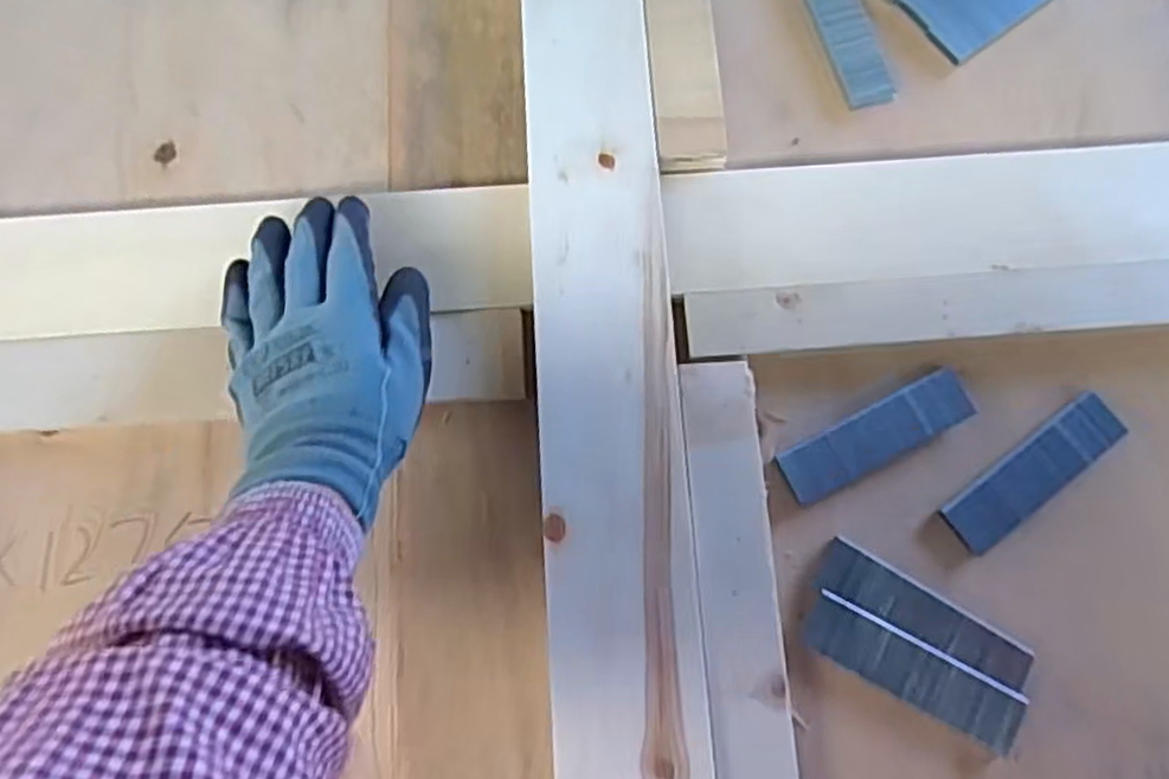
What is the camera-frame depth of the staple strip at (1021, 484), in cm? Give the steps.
Opposite edges: (956, 537), (1111, 409)
True size across the view: about 10.4 cm
Size in pixels = sqrt((1111 - 956)^2 + (537 - 409)^2) = 201 px
Focal length: about 820 px
Distance = focal length * true size / size in pixels = 820 * 10.4 / 201 = 42.4 cm
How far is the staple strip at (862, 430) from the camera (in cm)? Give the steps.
Opposite edges: (786, 486), (965, 388)
True size across the view: about 10.7 cm
Size in pixels = sqrt((965 - 786)^2 + (486 - 388)^2) = 204 px
Distance = focal length * true size / size in pixels = 820 * 10.7 / 204 = 43.0 cm
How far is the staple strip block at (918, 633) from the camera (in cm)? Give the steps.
Opposite edges: (807, 584), (1026, 709)
True size across the view: about 12.4 cm
Size in pixels = sqrt((1026 - 807)^2 + (709 - 584)^2) = 252 px
Distance = focal length * true size / size in pixels = 820 * 12.4 / 252 = 40.3 cm
